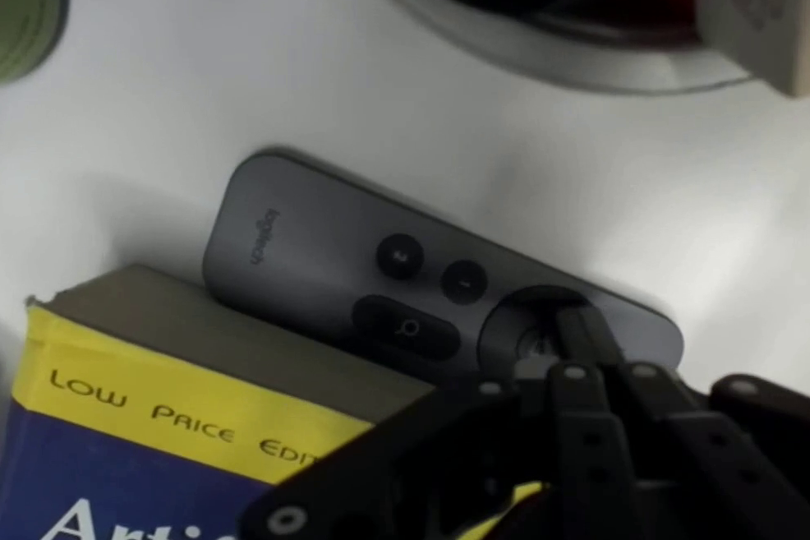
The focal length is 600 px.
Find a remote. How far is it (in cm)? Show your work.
Location: (310, 237)
Edge pixels: (411, 374), (471, 232)
Size in the image = √((471 − 411)² + (374 − 232)²) = 154 px
True size ≈ 4.6 cm
Distance = focal length × true size ÷ size in the image = 600 × 4.6 ÷ 154 = 17.9 cm
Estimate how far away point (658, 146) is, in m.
0.172
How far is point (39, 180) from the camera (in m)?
0.163
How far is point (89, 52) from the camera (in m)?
0.155
